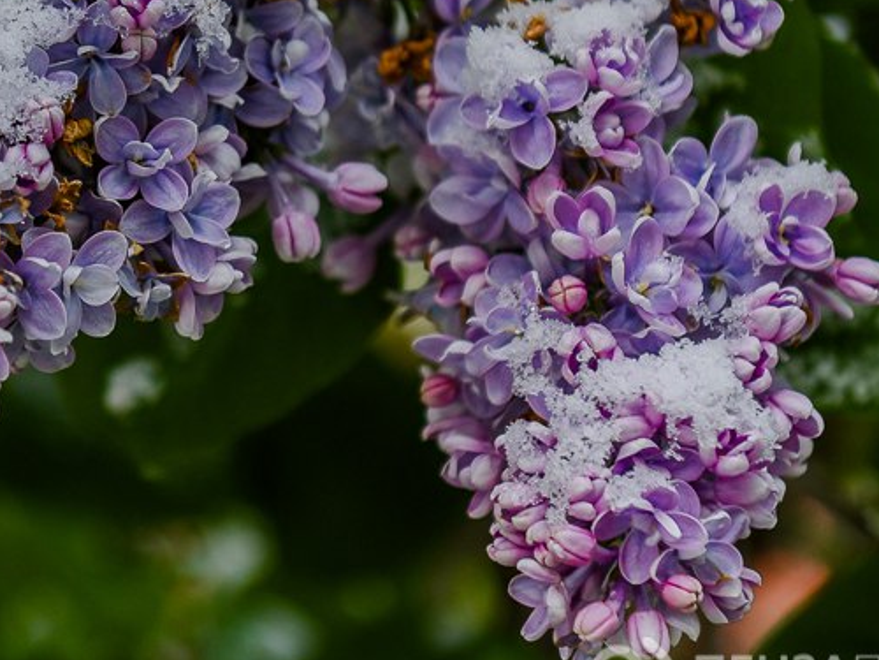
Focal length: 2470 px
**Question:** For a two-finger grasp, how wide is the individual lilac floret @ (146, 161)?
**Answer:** 0.6 inches

